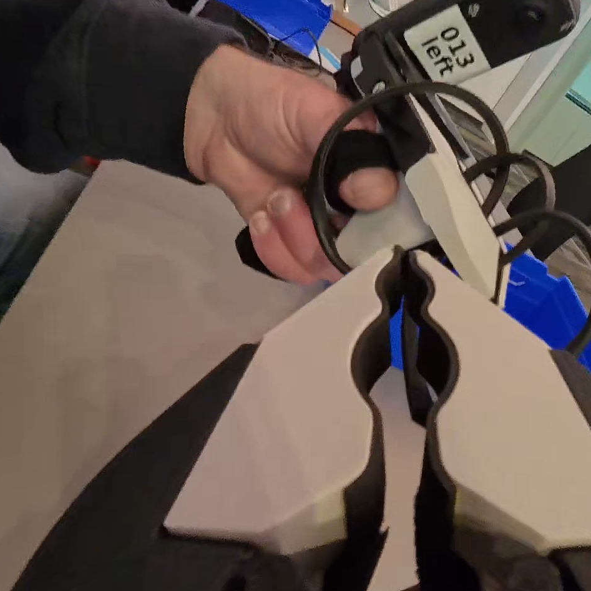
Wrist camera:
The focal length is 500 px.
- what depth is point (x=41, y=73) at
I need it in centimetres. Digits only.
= 27.4
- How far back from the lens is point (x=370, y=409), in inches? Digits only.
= 3.2
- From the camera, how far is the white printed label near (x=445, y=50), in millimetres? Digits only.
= 245
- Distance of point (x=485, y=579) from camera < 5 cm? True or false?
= False
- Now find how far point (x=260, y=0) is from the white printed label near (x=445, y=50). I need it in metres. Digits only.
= 1.086
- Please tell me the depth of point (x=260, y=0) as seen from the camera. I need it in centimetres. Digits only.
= 117.9
